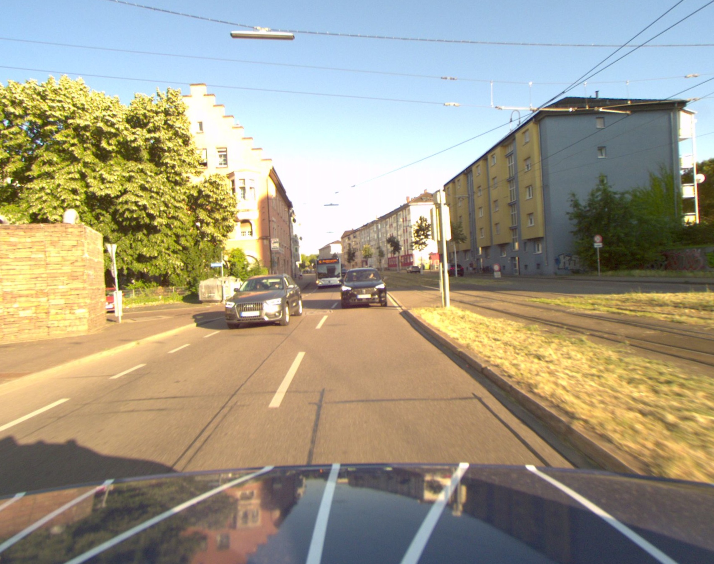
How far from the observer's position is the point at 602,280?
90.5ft

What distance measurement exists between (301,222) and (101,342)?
66283 mm

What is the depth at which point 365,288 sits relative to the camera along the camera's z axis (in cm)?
1583

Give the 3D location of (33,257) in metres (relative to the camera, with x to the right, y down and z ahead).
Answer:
(-9.83, -0.75, 10.86)

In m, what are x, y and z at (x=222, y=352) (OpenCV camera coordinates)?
(-2.99, 1.55, 8.14)

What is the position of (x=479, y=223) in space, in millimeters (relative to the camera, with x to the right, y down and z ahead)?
(16268, -7898, 51814)

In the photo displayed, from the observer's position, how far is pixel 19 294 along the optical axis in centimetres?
1072

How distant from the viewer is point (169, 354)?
27.5ft

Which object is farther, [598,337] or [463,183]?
[463,183]

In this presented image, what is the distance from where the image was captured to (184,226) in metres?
26.3

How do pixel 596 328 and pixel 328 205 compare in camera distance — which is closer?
pixel 596 328

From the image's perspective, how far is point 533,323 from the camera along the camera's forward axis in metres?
10.1

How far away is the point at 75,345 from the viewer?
32.5 feet

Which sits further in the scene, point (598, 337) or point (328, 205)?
point (328, 205)

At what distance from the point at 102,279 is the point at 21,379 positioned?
28.8ft

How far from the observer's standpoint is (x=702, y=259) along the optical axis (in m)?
29.2

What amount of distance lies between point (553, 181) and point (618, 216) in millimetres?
7999

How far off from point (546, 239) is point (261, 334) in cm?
3433

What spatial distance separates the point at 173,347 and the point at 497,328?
7910mm

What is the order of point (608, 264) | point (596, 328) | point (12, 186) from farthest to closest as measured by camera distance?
point (608, 264) → point (12, 186) → point (596, 328)

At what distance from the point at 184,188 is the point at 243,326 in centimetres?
1952

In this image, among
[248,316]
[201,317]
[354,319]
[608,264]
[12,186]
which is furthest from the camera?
[608,264]

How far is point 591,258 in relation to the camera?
108ft
